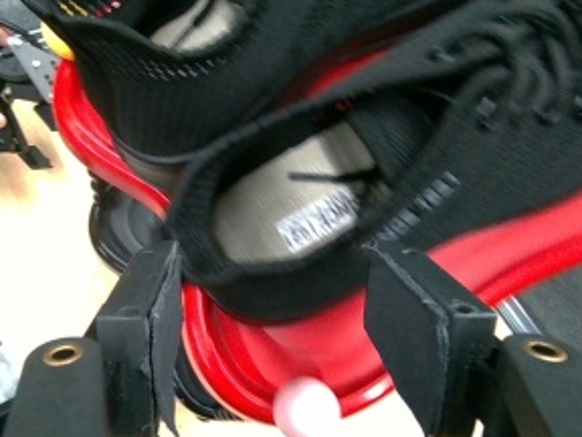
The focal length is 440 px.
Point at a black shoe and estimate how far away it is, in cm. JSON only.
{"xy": [546, 108], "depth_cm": 17.6}
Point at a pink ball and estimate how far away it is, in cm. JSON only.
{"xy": [308, 413], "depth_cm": 20.9}
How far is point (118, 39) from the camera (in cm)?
15.0
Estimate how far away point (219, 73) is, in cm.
16.6
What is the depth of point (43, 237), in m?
0.548
